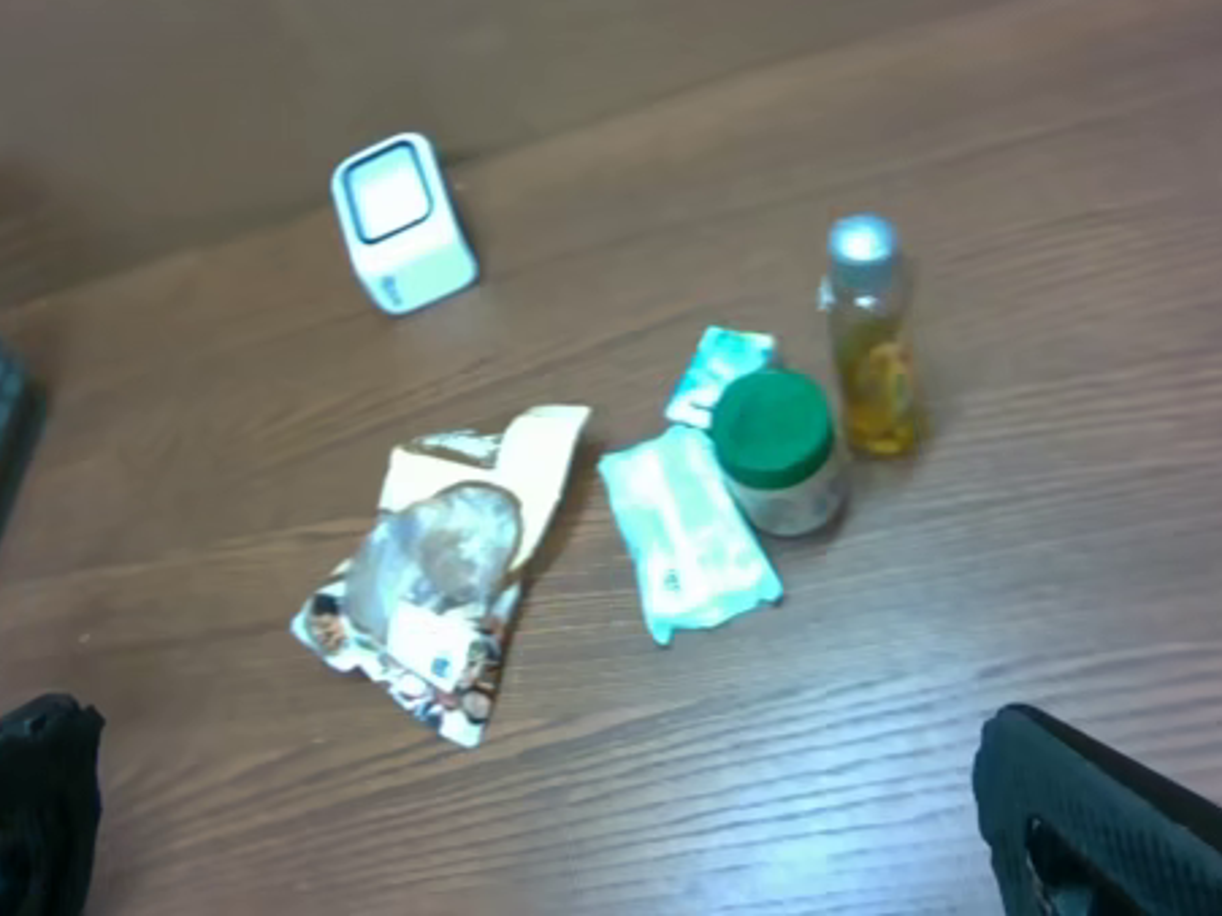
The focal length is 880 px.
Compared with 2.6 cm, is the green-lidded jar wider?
yes
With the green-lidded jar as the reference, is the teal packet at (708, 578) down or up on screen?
down
